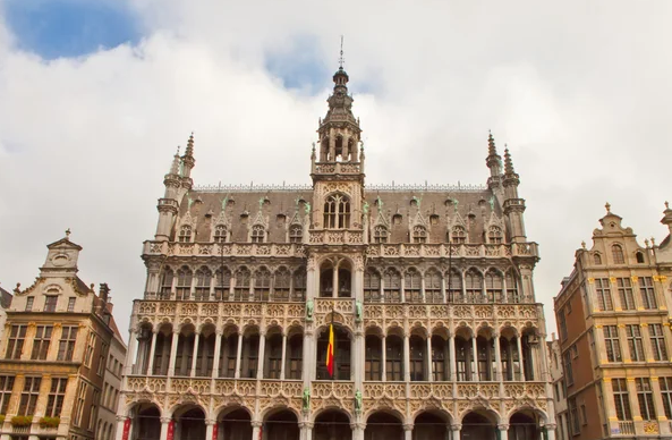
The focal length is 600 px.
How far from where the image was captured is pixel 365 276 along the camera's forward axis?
48939 mm

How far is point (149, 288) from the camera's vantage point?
47957mm

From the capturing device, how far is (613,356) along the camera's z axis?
4252cm

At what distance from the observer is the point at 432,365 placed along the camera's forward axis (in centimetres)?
4525

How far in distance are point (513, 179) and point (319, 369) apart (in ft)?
75.6

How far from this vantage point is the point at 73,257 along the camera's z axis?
4887cm

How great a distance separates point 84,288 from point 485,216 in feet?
117

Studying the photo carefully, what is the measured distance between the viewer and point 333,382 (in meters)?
42.5

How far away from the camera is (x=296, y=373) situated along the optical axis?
45764 millimetres

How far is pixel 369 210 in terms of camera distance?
53528mm

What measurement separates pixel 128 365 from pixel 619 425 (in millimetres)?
34653

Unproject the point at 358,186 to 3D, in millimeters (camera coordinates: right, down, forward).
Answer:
(1885, -2776, 49558)

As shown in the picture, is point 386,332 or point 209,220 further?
point 209,220

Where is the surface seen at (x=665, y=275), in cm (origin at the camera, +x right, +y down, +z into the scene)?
(2443, 407, 4417)

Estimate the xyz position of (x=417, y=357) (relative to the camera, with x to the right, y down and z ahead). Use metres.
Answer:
(6.31, 10.65, 46.16)

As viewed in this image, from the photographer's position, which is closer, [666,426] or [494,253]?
[666,426]

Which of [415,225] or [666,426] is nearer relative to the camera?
[666,426]

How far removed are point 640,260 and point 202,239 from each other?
35.3 m

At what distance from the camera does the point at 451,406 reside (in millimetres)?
41754

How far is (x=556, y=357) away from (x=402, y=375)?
88.6 ft

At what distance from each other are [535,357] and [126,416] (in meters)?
30.2
